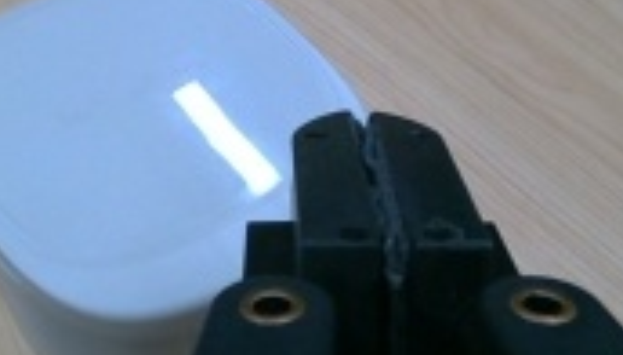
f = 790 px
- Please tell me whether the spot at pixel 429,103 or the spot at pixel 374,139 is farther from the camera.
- The spot at pixel 429,103
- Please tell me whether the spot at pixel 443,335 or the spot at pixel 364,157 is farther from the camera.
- The spot at pixel 364,157
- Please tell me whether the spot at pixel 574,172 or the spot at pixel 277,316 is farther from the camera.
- The spot at pixel 574,172
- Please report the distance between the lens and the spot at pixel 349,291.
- Approximately 8.3 cm
